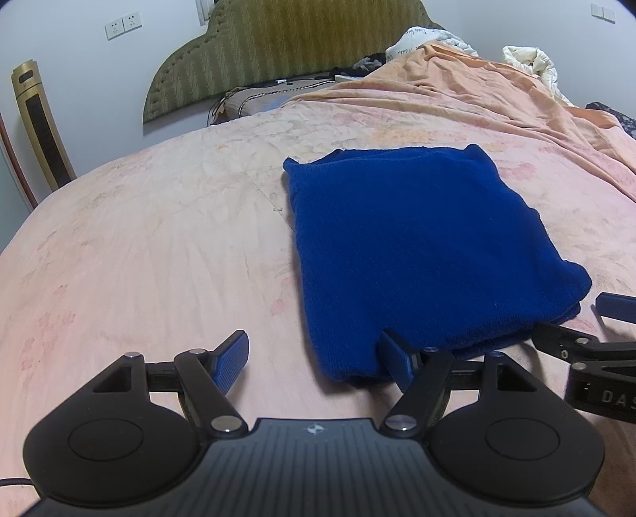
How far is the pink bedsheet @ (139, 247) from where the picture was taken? 0.291 m
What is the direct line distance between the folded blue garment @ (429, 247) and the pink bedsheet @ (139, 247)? 0.289 m
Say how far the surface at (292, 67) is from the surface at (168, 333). 1.521 m
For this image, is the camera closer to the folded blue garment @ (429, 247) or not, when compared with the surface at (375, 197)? Yes
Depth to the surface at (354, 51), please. 1.368 m
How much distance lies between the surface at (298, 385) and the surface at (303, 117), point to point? 0.542 m
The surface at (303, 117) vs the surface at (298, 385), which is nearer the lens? The surface at (298, 385)
